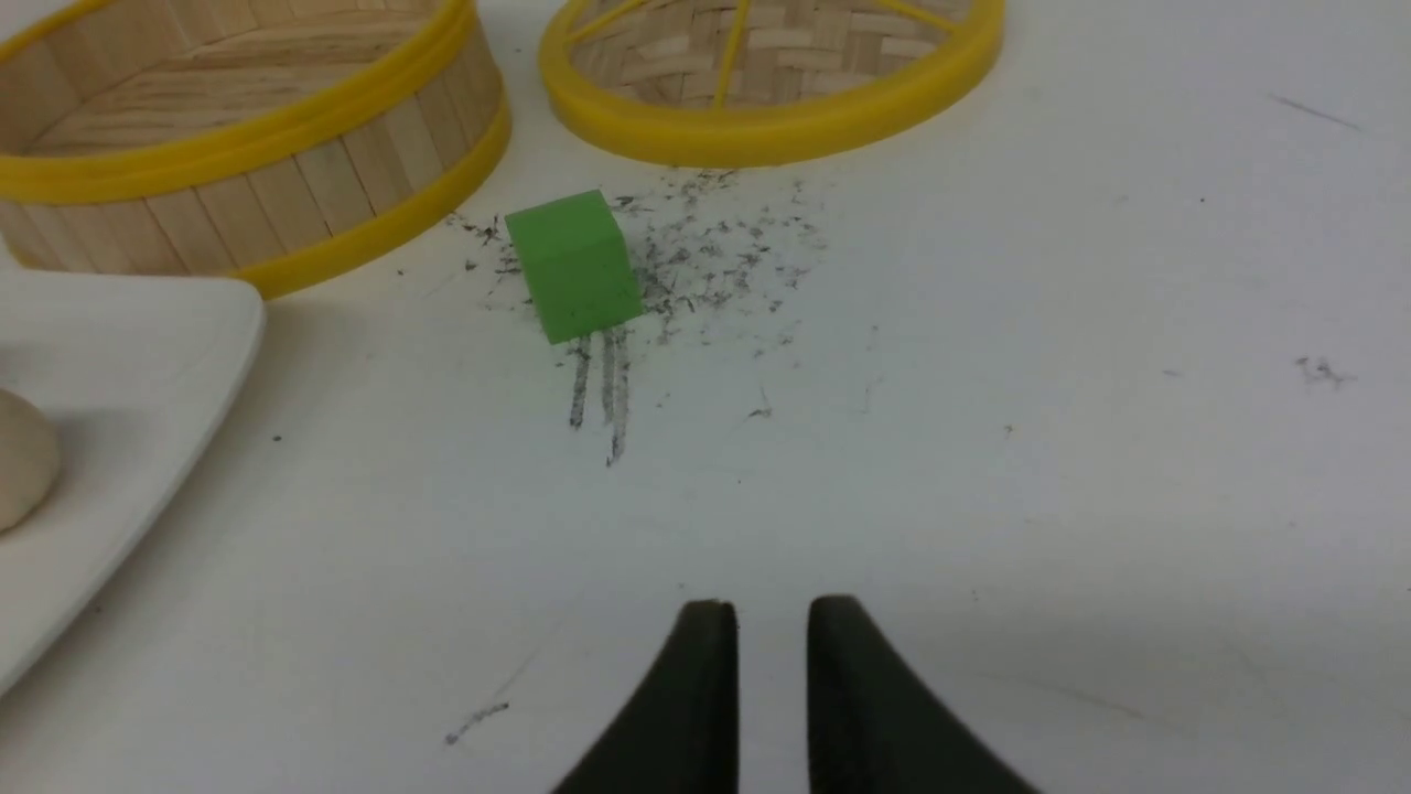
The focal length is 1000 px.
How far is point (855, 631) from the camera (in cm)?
10.5
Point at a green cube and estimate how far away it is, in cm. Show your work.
Position in the image: (566, 233)
Opposite edges: (554, 200), (598, 330)
Span in the image = √((598 − 554)² + (330 − 200)²) = 137 px
Real span ≈ 4.7 cm
Distance from the camera = focal length × real span ÷ span in the image = 1000 × 4.7 ÷ 137 = 34.3 cm
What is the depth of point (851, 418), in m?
0.31
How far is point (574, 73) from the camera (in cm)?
46.2
